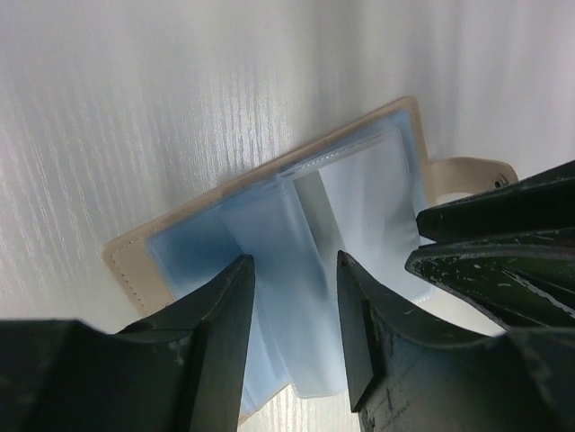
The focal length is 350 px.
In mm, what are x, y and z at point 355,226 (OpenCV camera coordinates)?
(31, 5, 171)

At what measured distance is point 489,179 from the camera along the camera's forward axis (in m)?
0.194

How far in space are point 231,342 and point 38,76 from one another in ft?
0.327

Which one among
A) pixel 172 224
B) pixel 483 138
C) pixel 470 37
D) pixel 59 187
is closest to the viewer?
pixel 59 187

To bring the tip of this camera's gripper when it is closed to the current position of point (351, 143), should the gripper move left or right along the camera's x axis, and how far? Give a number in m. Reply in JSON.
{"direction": "right", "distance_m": 0.027}

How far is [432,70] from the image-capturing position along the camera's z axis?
0.592 feet

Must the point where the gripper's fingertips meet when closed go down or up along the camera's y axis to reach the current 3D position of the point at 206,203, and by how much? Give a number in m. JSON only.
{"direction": "up", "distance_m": 0.024}

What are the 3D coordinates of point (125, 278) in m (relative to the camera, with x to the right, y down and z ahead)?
(-0.064, 0.024, 0.133)

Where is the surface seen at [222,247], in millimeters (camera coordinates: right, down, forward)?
(-29, 13, 148)

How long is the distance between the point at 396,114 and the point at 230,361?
139 millimetres

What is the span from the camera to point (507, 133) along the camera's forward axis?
222 mm

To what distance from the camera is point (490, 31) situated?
0.635 ft

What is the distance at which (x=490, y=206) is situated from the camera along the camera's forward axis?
14.7cm

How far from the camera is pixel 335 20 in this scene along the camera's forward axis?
148mm

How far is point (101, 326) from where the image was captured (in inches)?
5.24

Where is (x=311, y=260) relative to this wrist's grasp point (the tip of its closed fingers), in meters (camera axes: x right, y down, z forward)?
(0.008, 0.001, 0.013)

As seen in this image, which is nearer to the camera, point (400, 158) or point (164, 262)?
point (164, 262)

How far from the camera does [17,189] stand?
111mm

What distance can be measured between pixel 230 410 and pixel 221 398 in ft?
0.051

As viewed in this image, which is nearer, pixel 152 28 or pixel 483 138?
pixel 152 28

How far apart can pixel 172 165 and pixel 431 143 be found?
13.8cm

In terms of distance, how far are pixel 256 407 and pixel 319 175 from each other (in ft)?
0.398

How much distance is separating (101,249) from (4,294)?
0.032 m

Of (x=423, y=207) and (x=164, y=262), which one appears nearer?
(x=164, y=262)

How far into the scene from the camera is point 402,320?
7.7 centimetres

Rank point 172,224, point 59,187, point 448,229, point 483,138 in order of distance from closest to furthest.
point 59,187, point 172,224, point 448,229, point 483,138

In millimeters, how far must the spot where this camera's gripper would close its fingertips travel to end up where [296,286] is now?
19
